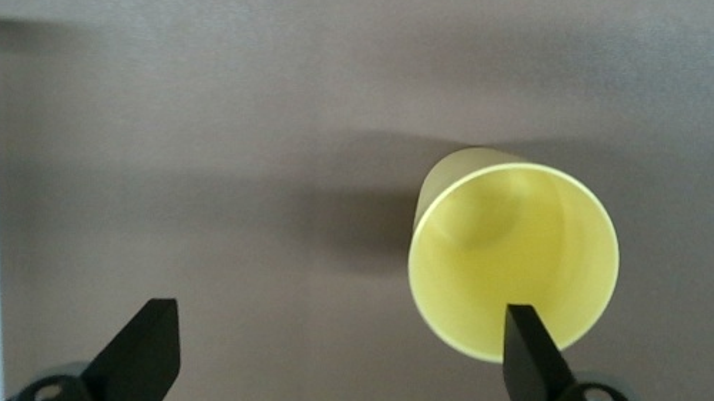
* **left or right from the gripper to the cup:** Right.
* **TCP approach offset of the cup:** 11.5 cm.
